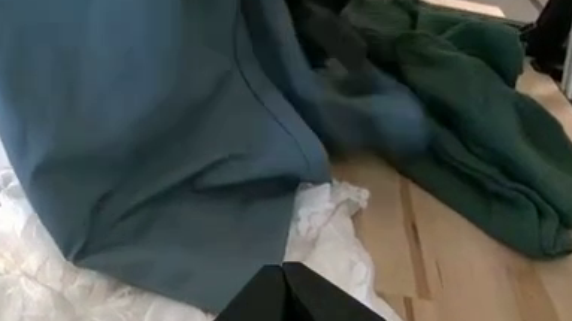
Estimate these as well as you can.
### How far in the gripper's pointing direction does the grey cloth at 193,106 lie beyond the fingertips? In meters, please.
About 0.183 meters along the axis.

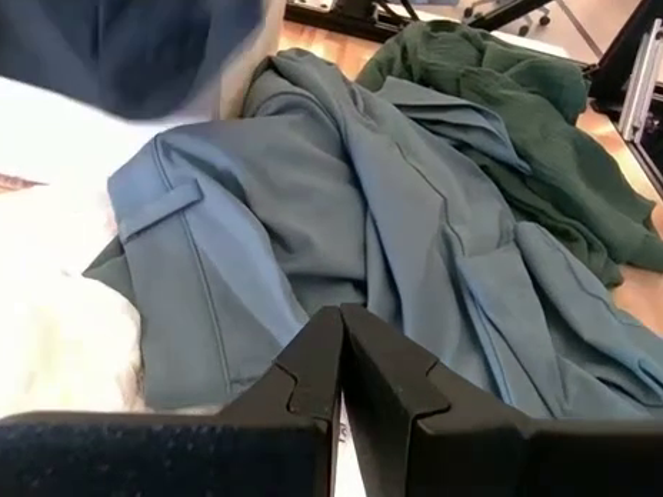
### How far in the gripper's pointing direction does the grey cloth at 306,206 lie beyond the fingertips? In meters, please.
About 0.186 meters along the axis.

